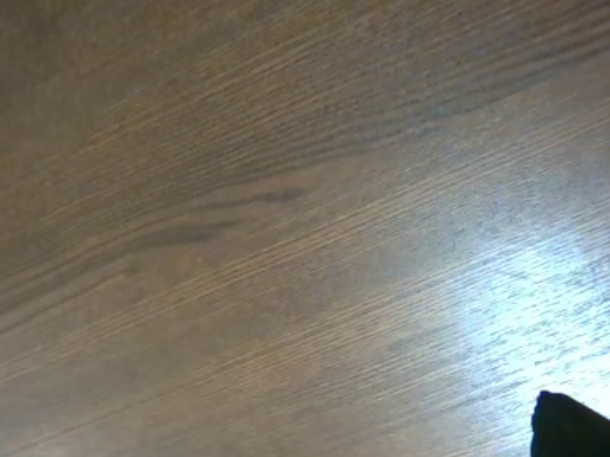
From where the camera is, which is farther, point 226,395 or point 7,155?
point 226,395

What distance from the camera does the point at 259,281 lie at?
294 millimetres

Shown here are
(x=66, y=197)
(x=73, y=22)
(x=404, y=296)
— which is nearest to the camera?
(x=73, y=22)

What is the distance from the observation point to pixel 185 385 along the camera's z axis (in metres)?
0.308

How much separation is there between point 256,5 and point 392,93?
7.8 centimetres

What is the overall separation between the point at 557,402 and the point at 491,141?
0.696 ft

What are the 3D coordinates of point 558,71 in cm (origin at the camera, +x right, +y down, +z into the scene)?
(12.1, -7.6, 27.7)

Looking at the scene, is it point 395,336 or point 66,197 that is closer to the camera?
point 66,197

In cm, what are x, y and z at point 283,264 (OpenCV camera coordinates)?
(-1.3, 1.9, 29.3)

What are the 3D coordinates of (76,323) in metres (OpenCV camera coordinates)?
(-0.129, 0.053, 0.294)

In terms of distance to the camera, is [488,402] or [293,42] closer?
[293,42]

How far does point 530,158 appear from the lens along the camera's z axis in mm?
287

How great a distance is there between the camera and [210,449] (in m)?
0.320

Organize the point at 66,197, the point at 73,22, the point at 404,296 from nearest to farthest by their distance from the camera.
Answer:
the point at 73,22 → the point at 66,197 → the point at 404,296

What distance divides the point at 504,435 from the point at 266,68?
248mm

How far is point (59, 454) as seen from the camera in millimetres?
315

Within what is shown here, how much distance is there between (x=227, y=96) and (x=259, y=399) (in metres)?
0.170

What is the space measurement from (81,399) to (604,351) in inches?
11.65

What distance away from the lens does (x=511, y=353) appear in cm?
31.4

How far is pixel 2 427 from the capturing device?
1.009 ft

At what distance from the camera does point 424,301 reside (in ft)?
0.995

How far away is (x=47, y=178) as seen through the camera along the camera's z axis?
10.72 inches

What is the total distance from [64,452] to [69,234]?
13.8cm
